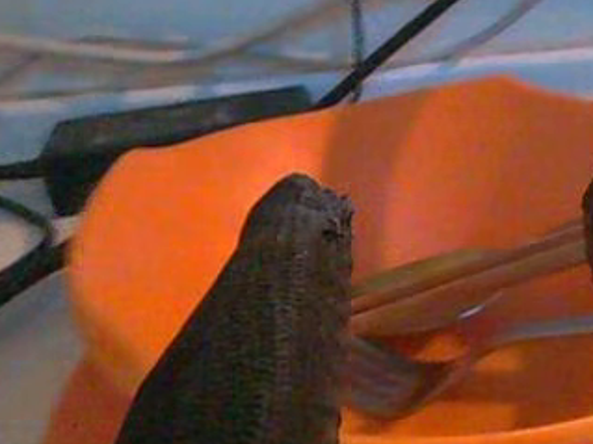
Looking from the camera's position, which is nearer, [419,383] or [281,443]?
[281,443]

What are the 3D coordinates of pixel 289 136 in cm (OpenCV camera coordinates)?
(-0.3, -3.2, 28.6)

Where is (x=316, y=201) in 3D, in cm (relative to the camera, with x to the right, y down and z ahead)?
(0.3, -0.2, 9.6)

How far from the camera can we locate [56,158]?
0.381 meters

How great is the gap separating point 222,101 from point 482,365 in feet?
0.779

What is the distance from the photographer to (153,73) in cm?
41.3

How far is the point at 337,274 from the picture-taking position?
91 millimetres

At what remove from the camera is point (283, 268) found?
81 millimetres

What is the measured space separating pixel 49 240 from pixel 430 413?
215 millimetres

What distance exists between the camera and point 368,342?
0.228m

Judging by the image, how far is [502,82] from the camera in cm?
28.6

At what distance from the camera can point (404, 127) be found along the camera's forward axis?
0.951ft

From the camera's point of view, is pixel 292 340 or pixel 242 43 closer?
pixel 292 340

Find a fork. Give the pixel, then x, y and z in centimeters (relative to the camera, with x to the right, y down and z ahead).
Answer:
(408, 378), at (3.2, 4.4, 21.6)

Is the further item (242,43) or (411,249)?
(242,43)

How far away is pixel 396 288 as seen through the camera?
0.757ft

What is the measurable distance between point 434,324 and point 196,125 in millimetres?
198
